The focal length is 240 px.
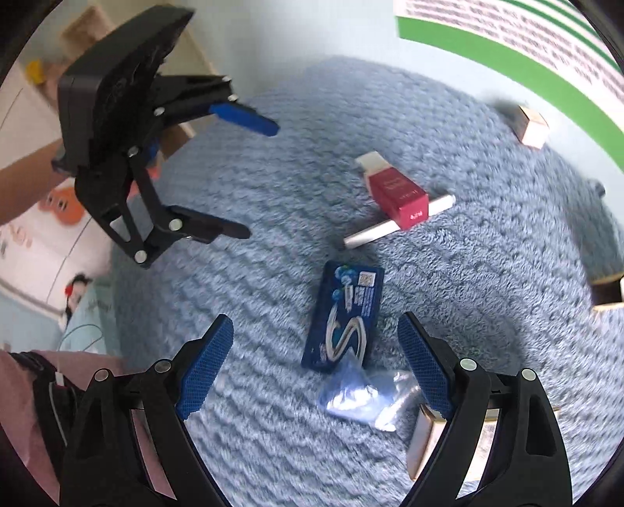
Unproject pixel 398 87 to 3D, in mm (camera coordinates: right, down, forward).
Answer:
(142, -281, 310)

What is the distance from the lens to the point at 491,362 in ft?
0.457

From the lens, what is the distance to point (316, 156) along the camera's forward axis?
27.9cm

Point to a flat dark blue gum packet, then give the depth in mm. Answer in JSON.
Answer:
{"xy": [343, 320], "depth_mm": 172}

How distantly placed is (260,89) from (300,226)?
1226mm

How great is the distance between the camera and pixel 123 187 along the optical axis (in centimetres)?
10.1

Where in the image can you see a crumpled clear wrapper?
(363, 394)

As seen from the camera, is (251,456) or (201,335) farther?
(201,335)

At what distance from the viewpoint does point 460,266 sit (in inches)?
7.08

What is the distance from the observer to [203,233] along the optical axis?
12.7 centimetres

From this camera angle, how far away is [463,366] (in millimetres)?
67

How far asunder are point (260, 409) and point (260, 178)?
0.861 feet

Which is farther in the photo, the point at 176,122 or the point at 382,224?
the point at 382,224

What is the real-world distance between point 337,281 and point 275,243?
0.086 metres

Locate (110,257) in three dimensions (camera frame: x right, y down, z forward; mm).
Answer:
(-402, 5, 347)

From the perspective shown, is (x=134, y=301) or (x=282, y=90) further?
(x=282, y=90)

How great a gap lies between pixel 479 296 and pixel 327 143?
0.248m

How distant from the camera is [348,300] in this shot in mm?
178

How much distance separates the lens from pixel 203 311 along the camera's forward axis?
0.231 meters
